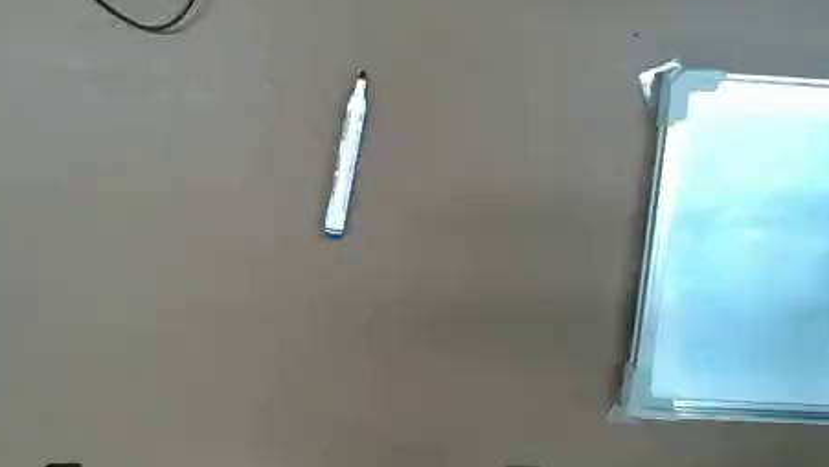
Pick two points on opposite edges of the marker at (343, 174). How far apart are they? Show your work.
True size ≈ 13.7 cm
Endpoints: (332, 238), (363, 71)
Size in pixels = √((363 - 332)² + (238 - 71)²) = 170 px
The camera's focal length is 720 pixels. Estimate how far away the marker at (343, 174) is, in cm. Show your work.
Distance = focal length × true size / size in pixels = 720 × 13.7 / 170 = 58.0 cm
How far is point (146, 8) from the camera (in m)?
0.567
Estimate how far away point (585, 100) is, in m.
0.583
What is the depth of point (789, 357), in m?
0.614
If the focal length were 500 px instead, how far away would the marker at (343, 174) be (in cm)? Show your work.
Distance = focal length × true size / size in pixels = 500 × 13.7 / 170 = 40.3 cm
